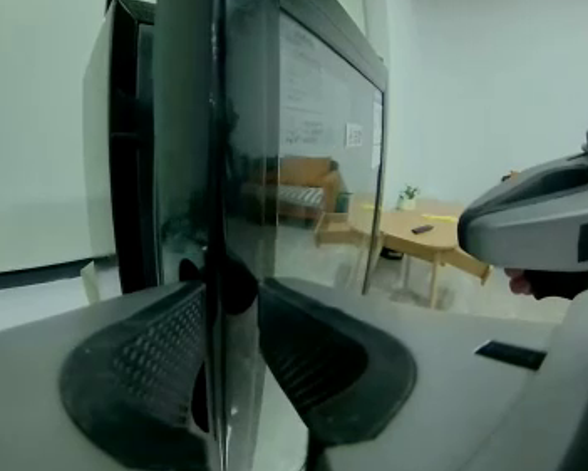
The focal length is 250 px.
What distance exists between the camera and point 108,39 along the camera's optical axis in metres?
0.109

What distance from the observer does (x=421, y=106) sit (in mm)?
2193

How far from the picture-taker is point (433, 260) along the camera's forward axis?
1.268 m

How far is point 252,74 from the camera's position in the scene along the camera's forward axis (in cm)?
8.6

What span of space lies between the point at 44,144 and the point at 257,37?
2.670 ft

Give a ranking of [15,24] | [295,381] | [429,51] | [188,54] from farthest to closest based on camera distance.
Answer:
[429,51], [15,24], [295,381], [188,54]

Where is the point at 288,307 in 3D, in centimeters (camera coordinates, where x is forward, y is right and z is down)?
(9.1, -0.1, 2.5)

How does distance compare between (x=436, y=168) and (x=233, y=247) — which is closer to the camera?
(x=233, y=247)

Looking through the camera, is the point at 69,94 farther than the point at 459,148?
No

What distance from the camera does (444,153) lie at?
7.781 feet

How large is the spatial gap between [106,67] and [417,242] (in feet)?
4.471

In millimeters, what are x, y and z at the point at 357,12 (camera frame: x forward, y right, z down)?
(1389, 562, -1521)

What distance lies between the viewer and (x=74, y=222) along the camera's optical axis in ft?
2.050

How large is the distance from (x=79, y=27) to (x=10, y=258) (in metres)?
0.778

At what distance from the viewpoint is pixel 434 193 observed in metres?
2.545

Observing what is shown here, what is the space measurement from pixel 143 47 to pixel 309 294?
192 mm

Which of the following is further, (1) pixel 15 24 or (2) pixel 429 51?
(2) pixel 429 51

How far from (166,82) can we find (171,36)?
20 mm

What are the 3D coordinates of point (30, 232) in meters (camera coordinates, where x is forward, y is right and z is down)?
(0.529, -0.779, 0.052)

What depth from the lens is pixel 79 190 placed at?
603 mm

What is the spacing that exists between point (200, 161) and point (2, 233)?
0.895m

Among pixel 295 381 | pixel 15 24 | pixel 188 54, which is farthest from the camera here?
pixel 15 24

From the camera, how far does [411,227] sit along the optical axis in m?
1.425
